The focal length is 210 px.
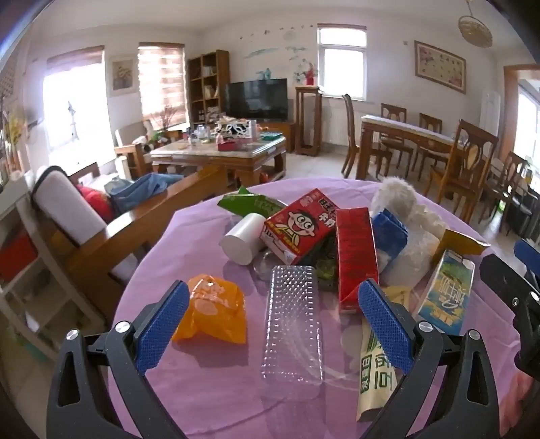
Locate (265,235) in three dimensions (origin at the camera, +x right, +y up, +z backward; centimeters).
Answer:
(-0.6, -0.9, -22.3)

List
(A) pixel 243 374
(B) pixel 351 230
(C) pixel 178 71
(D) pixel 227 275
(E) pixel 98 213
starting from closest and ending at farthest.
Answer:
(A) pixel 243 374 < (B) pixel 351 230 < (D) pixel 227 275 < (E) pixel 98 213 < (C) pixel 178 71

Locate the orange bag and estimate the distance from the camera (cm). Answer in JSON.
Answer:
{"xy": [216, 309], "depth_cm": 15.0}

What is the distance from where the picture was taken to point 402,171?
246.8cm

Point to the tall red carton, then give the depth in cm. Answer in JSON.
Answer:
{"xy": [356, 256], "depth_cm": 16.7}

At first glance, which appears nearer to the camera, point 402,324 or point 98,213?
point 402,324

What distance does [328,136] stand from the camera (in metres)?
3.056

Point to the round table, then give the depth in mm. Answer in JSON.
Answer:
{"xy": [189, 388], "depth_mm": 122}

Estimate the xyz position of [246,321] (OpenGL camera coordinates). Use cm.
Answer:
(-2.2, -8.8, -18.0)

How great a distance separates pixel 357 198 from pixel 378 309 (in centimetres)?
31.1

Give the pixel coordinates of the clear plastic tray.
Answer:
(293, 324)

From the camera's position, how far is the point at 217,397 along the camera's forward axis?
0.119 meters

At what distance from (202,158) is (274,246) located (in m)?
1.753

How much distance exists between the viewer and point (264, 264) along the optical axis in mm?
227

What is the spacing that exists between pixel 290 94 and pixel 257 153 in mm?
1983

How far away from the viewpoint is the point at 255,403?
0.116m

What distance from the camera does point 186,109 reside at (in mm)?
3406

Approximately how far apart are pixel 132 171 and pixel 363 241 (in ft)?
9.758

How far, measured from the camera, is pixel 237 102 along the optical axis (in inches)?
124.39

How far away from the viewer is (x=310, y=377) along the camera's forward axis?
0.106 meters

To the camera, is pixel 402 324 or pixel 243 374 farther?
pixel 243 374
